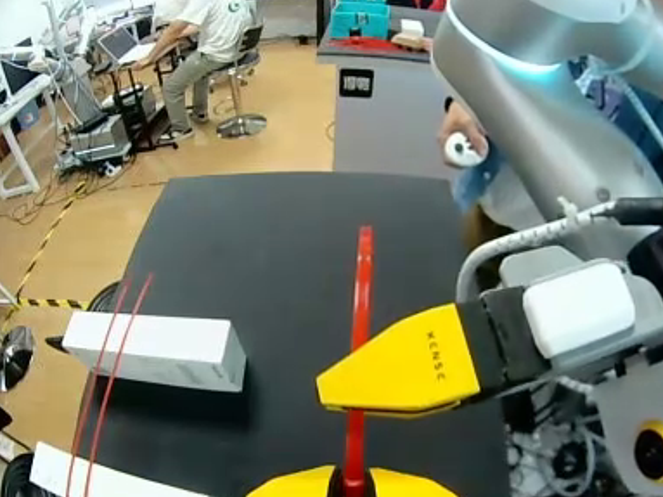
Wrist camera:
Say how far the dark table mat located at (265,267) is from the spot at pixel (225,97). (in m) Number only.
2.85
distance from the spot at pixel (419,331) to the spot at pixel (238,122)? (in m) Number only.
2.68
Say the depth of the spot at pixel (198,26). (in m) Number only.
1.75
